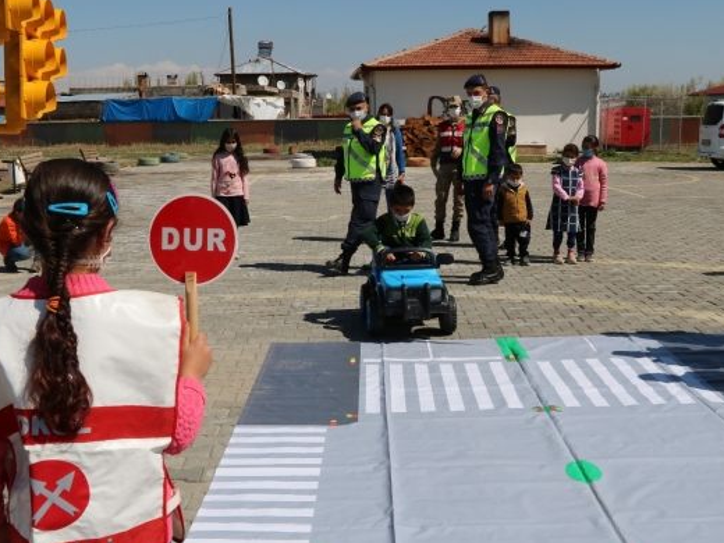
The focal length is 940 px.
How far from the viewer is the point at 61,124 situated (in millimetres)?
43344

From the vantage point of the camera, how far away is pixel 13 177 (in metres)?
23.7

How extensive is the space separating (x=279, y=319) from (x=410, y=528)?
15.7 ft

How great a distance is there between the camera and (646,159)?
3455cm

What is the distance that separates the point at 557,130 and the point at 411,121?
27.0 feet

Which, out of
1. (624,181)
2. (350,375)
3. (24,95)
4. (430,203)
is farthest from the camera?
(624,181)

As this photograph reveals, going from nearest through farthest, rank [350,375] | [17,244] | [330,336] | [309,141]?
1. [350,375]
2. [330,336]
3. [17,244]
4. [309,141]

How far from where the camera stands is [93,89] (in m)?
63.0

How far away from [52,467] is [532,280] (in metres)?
9.09

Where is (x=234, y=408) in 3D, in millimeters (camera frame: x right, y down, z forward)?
(-856, 922, 6357)

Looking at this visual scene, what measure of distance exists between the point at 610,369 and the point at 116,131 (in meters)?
40.0

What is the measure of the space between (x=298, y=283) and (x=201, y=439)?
5.25 metres

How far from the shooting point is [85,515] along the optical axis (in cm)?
217

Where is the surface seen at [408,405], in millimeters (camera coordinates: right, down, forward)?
(310, 893, 6279)

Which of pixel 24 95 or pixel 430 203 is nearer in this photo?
pixel 24 95

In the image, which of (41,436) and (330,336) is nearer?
(41,436)

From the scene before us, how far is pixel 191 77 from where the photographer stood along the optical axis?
70382 mm

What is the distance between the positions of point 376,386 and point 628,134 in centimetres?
3383

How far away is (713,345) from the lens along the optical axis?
7.64m

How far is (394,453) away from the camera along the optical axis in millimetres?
5406

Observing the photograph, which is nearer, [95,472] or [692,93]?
[95,472]

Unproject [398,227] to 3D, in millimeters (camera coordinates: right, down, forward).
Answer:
(329, -392, 8417)

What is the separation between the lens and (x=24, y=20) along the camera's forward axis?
3862mm
